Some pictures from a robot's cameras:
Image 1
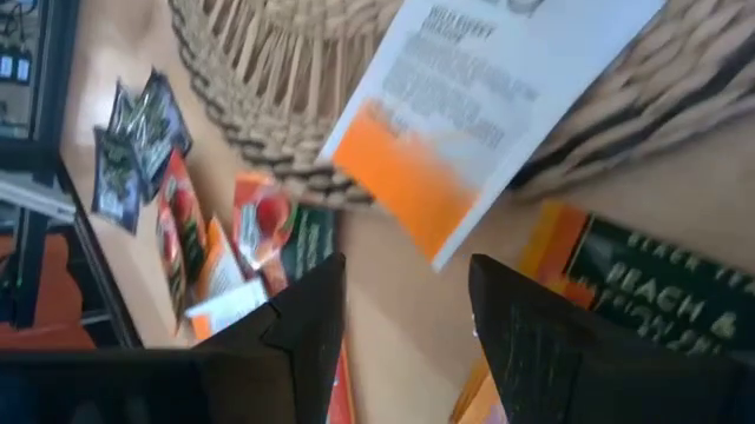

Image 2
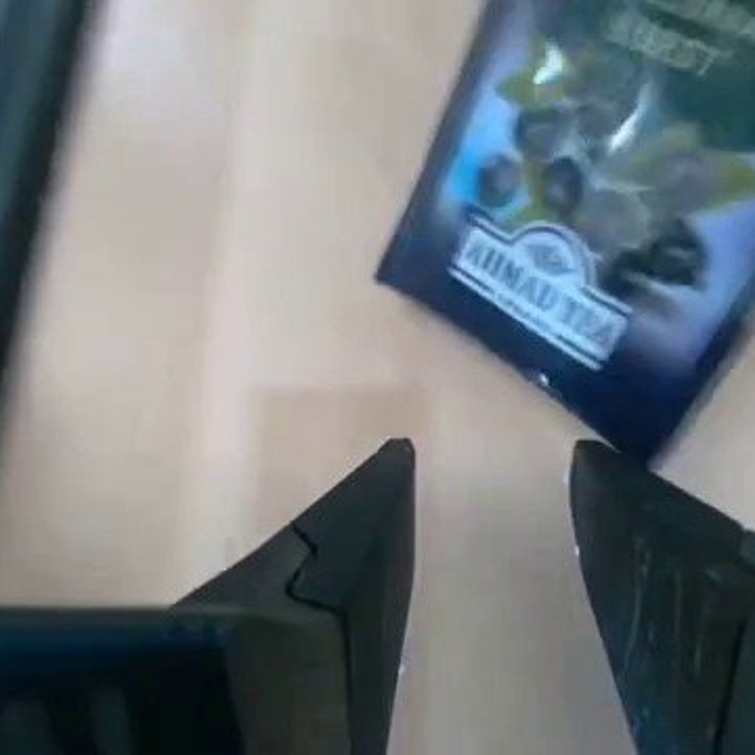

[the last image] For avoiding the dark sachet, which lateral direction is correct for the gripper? Left
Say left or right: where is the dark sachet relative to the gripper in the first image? Left
